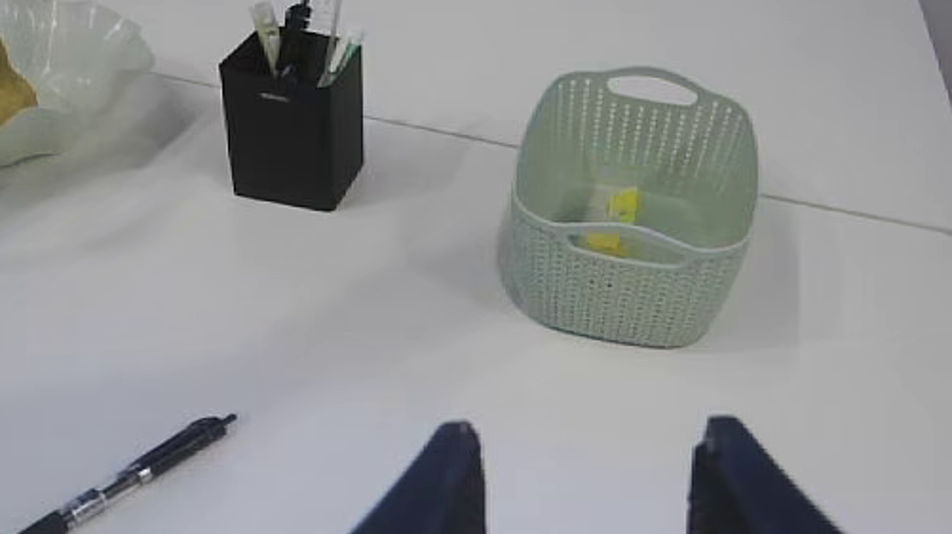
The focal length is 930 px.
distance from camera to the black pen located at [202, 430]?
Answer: 49.6 centimetres.
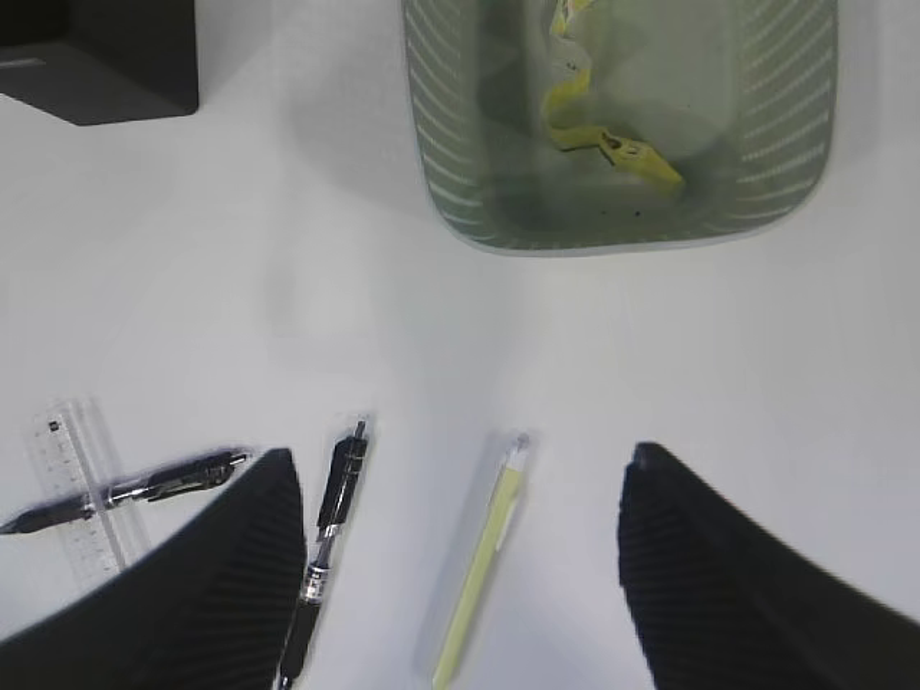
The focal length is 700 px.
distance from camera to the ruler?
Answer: 38.9 centimetres.
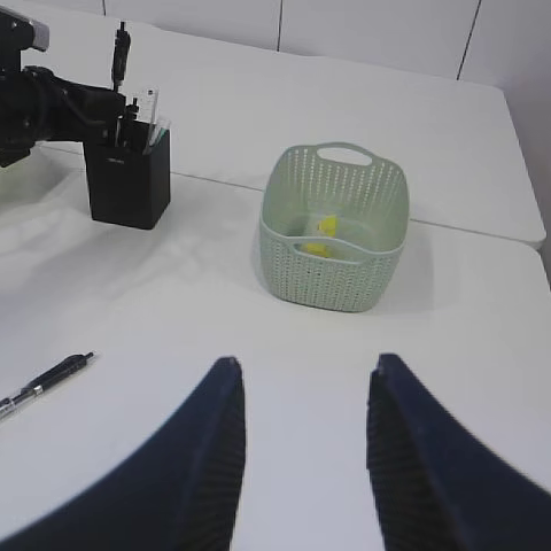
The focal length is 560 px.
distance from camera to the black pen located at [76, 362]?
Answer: 49.6 centimetres.
